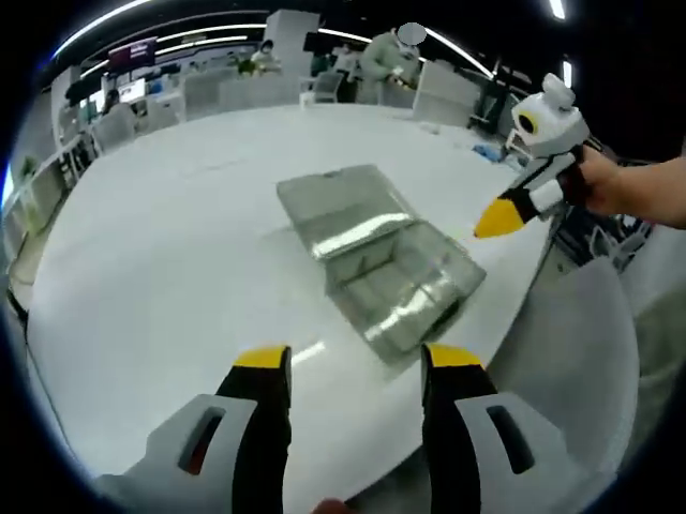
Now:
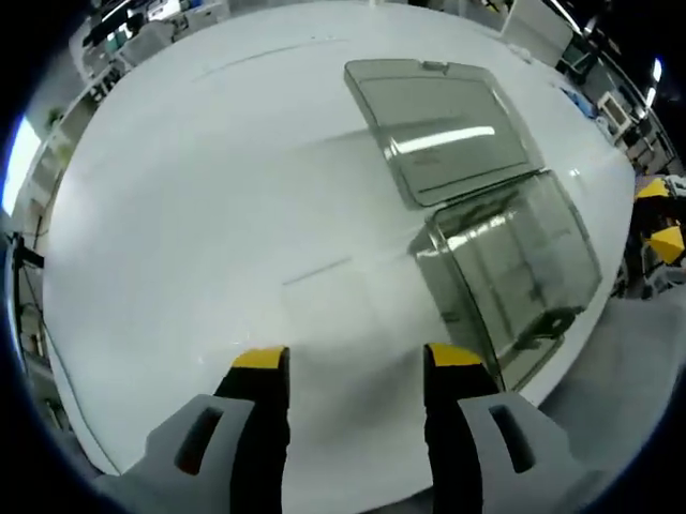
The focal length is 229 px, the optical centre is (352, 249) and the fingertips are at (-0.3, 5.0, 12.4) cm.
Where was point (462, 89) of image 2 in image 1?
[355, 183]
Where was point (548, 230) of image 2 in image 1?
[432, 258]
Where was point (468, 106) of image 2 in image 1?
[360, 194]
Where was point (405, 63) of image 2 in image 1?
[311, 178]
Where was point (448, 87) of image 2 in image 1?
[344, 184]
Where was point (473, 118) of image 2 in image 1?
[361, 203]
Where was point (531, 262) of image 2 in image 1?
[421, 282]
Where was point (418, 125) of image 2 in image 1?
[325, 217]
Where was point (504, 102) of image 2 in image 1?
[386, 185]
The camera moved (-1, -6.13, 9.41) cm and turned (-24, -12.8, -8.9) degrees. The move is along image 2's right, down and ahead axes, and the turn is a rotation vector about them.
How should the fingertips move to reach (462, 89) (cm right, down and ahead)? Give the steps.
Match in image 1: (355, 183)
Lens distortion: too large to triangulate
Depth by eye: about 14.7 cm
Right of the camera: about 9.7 cm
Down from the camera: about -14.1 cm
From the fingertips = (right, down, depth) - fingertips = (9.7, -14.1, 14.7) - (-0.3, 5.0, 12.4) = (10.0, -19.1, 2.3) cm
Between the fingers? no
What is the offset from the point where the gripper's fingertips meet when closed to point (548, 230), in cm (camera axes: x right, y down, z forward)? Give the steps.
Match in image 1: (432, 258)
Lens distortion: too large to triangulate
Depth by eye: about 16.9 cm
Right of the camera: about 20.0 cm
Down from the camera: about -1.9 cm
From the fingertips = (right, down, depth) - fingertips = (20.0, -1.9, 16.9) - (-0.3, 5.0, 12.4) = (20.3, -6.9, 4.5) cm
Between the fingers? no
